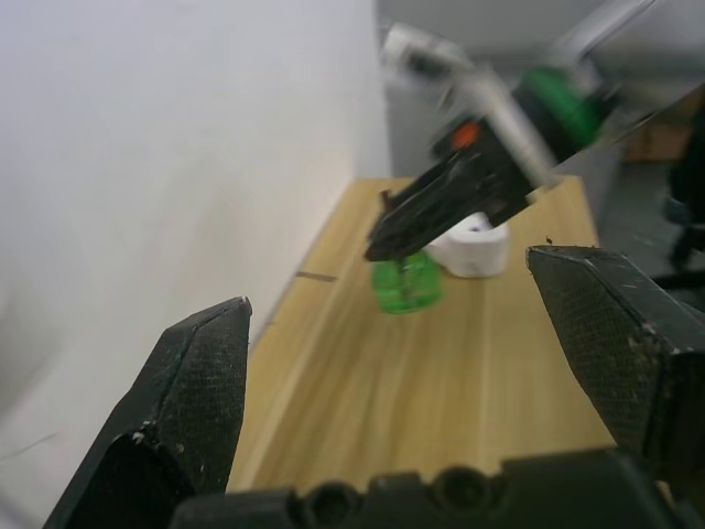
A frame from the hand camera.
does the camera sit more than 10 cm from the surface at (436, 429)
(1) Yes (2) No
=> (1)
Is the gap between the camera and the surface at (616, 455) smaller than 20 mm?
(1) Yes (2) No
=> (2)
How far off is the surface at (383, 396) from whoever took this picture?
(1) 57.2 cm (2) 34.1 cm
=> (2)
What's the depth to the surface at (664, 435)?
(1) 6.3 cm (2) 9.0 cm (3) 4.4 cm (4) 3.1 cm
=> (1)
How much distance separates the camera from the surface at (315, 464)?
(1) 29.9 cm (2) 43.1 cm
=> (1)
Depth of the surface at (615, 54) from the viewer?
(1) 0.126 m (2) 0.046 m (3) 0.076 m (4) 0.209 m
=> (4)
